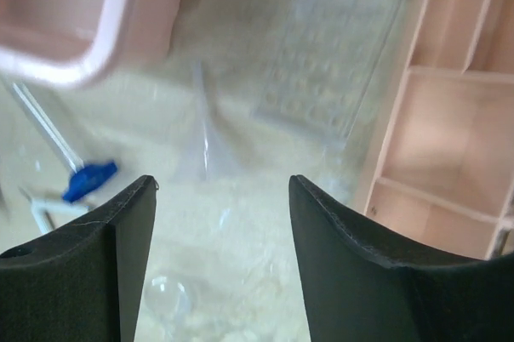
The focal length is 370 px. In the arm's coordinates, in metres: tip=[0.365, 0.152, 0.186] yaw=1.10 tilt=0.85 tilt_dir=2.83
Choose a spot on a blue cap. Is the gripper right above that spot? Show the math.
Blue cap: pixel (94, 173)
Spot straight below the gripper: (258, 149)
Gap right in the picture ≈ -0.134 m
Gap up in the picture ≈ -0.020 m
Picture right, in the arm's axes = (cos(yaw), sin(yaw)) = (cos(1.10), sin(1.10)) = (0.454, 0.891)
Picture up, in the arm's axes = (-sin(yaw), cos(yaw)) = (-0.891, 0.454)
Move = gap right × picture right + gap up × picture up = -0.134 × (0.454, 0.891) + (-0.020) × (-0.891, 0.454) = (-0.043, -0.128) m
Target = tip + move = (0.365, 0.152) + (-0.043, -0.128) = (0.322, 0.024) m
Length of the move = √((-0.043)² + (-0.128)²) = 0.135 m
Lined up (within 0.02 m)? 0.135 ≥ 0.02, so no
